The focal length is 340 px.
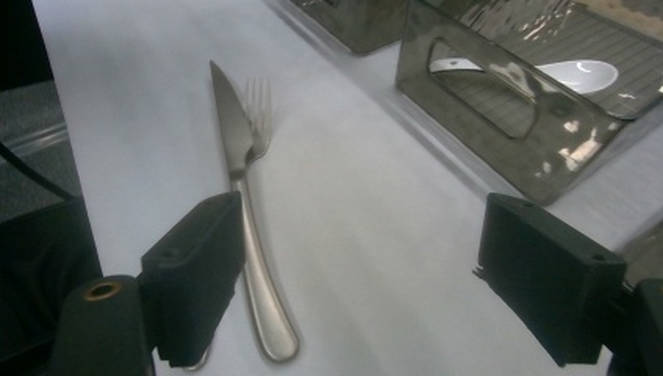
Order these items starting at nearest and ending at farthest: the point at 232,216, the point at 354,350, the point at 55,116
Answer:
the point at 232,216, the point at 354,350, the point at 55,116

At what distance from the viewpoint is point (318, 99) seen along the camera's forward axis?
27.7 centimetres

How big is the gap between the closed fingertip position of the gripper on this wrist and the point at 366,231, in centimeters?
9.7

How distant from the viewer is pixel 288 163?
0.781 ft

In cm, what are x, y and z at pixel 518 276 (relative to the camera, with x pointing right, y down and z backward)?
(4.7, 2.2, -8.4)

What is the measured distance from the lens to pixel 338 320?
177 mm

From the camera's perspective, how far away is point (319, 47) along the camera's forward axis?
0.319 metres

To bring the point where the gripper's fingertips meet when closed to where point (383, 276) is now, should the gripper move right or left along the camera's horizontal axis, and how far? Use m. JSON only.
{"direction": "right", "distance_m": 0.021}

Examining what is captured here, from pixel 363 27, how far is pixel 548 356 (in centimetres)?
26.3

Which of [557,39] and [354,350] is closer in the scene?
[354,350]

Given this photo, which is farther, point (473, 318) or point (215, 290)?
point (473, 318)

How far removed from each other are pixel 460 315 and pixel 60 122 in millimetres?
1357

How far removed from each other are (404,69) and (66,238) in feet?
1.053

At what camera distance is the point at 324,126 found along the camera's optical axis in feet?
0.850

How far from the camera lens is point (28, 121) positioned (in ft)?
3.604

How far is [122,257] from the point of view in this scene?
197 mm

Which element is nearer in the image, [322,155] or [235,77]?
[322,155]

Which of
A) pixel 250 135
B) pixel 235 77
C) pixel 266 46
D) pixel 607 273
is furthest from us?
pixel 266 46

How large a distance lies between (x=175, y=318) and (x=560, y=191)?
22.0cm

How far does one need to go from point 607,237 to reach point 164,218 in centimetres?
27.3

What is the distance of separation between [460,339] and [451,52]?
169mm

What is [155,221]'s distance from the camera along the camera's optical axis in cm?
21.1

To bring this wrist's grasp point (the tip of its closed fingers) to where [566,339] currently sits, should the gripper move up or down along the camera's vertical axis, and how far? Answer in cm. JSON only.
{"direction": "down", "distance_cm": 2.3}

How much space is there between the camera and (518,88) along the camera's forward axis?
186 millimetres

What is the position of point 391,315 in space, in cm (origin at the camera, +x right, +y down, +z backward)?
(3.2, 6.6, -17.8)

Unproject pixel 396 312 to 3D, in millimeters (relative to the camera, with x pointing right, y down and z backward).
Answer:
(35, 65, -179)

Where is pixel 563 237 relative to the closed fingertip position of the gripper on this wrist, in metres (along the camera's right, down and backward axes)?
(0.042, 0.002, 0.039)
